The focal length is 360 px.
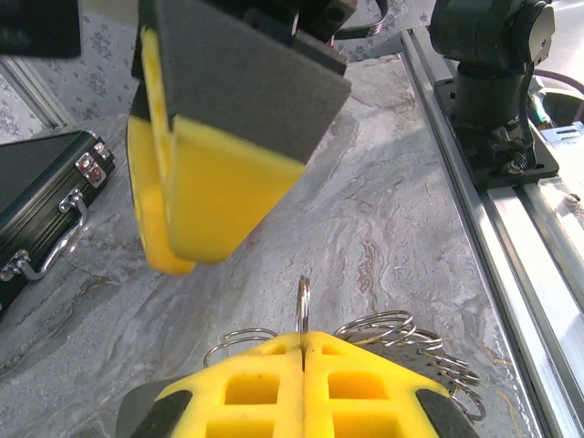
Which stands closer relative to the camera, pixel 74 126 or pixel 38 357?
pixel 38 357

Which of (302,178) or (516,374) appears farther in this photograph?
(302,178)

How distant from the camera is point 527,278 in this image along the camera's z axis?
0.255 m

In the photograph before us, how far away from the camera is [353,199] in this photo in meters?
0.352

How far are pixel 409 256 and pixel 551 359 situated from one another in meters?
0.113

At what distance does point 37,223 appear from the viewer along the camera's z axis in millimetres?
384

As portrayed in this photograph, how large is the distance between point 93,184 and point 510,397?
479mm

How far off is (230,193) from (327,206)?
26.8cm

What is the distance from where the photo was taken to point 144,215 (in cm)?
12.9

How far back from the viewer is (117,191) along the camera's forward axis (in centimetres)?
47.1

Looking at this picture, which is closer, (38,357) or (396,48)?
(38,357)

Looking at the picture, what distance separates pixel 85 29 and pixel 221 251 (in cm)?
74.8

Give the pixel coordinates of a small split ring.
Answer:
(303, 306)

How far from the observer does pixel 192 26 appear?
0.084 m

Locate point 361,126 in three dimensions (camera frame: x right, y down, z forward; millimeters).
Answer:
(80, -114, 437)

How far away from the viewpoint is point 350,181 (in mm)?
372

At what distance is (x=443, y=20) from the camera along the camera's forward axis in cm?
30.7

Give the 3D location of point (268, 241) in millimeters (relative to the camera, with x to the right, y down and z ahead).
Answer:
(-26, 21, 341)
